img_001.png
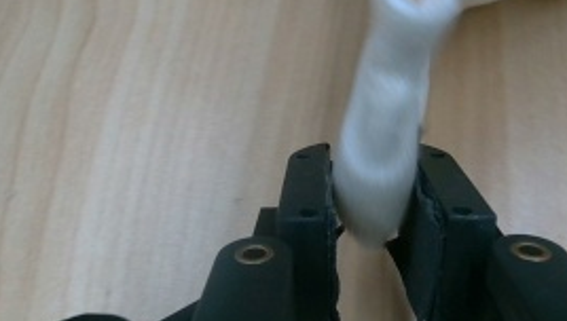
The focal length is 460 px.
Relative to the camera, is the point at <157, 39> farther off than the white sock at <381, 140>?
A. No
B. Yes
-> B.
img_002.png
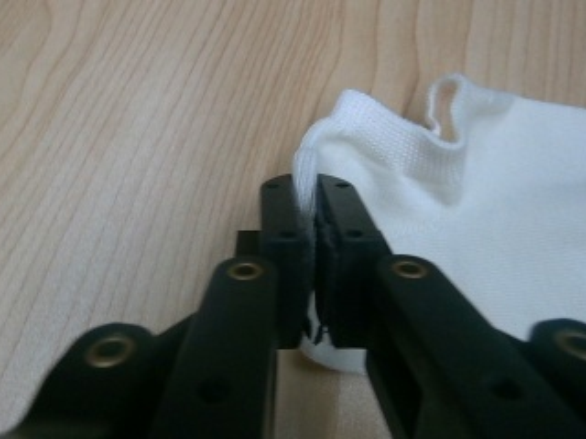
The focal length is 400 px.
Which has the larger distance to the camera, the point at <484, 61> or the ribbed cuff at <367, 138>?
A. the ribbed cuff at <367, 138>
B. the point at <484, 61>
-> B.
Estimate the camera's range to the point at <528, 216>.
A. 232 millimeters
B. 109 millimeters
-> B.
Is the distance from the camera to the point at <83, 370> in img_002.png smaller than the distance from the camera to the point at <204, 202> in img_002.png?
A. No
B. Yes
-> B.
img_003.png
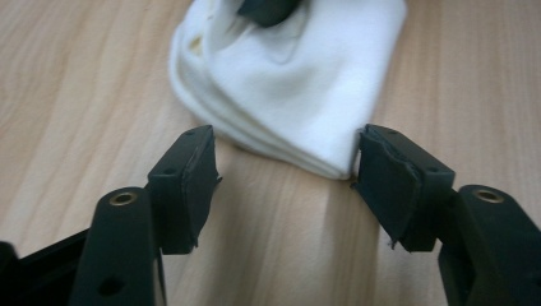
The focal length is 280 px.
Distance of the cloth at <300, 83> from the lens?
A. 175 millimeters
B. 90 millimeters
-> B.
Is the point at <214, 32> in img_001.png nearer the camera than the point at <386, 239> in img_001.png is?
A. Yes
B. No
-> B.
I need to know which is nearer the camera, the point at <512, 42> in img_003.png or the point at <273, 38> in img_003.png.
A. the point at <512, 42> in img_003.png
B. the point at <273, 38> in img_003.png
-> B.
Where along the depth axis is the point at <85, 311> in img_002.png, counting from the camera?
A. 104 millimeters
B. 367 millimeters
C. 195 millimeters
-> A.
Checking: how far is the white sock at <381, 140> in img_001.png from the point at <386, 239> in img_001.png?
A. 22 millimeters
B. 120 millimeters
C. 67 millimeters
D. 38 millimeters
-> A.
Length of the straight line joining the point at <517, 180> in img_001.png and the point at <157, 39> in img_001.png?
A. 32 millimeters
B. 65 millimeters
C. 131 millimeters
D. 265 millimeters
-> C.
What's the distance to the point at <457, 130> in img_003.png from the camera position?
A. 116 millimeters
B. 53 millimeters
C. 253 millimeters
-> A.
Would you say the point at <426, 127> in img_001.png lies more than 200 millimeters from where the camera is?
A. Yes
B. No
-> B.
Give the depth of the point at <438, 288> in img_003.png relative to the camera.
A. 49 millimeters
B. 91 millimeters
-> B.
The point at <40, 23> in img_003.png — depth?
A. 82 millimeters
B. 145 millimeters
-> B.
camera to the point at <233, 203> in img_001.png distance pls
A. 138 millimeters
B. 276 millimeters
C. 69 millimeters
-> A.
